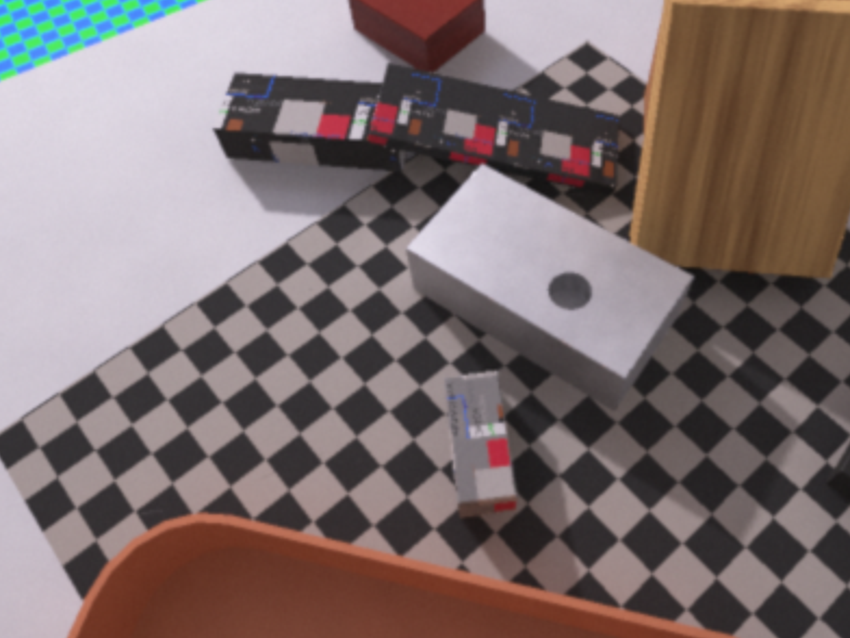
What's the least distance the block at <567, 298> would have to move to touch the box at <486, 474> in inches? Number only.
0.9
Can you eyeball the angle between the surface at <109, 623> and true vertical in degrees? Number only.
0
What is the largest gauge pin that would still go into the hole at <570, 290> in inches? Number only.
0.8
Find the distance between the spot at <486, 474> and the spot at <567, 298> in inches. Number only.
3.9
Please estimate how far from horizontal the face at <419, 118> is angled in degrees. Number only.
12
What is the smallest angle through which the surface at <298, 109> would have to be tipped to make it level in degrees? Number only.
0
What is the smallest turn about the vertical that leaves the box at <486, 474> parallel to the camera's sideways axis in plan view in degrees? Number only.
85
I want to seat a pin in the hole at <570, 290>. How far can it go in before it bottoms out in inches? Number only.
0.6
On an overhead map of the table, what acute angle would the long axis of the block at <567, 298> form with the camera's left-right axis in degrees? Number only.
37
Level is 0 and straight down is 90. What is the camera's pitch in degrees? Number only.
60
